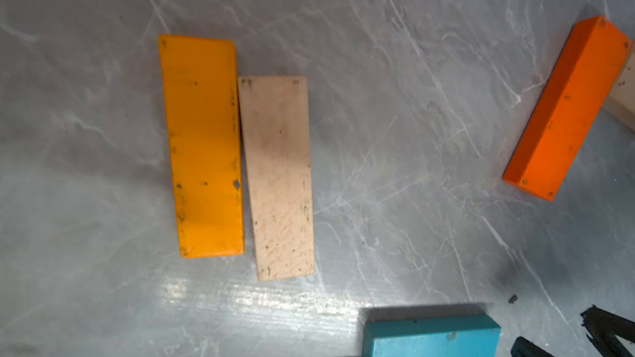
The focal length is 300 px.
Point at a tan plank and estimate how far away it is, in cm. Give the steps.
Position in the image: (274, 98)
Opposite edges: (247, 178), (310, 175)
Span in pixels = √((310 - 247)² + (178 - 175)²) = 63 px
True span ≈ 2.8 cm
Distance = focal length · true span / span in pixels = 300 · 2.8 / 63 = 13.3 cm
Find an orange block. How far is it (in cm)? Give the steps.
Position in the image: (598, 47)
Opposite edges: (542, 93), (594, 118)
Span in pixels = √((594 - 542)² + (118 - 93)²) = 58 px
True span ≈ 3.2 cm
Distance = focal length · true span / span in pixels = 300 · 3.2 / 58 = 16.6 cm
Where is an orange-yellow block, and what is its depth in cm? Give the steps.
Position in the image: (199, 62)
Opposite edges: (170, 147), (239, 142)
Span in pixels = √((239 - 170)² + (147 - 142)²) = 69 px
True span ≈ 2.8 cm
Distance = focal length · true span / span in pixels = 300 · 2.8 / 69 = 12.2 cm
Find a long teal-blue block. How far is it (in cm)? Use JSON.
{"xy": [427, 345], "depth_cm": 18.7}
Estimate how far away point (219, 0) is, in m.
0.129
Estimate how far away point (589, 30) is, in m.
0.159
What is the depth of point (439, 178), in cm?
17.5
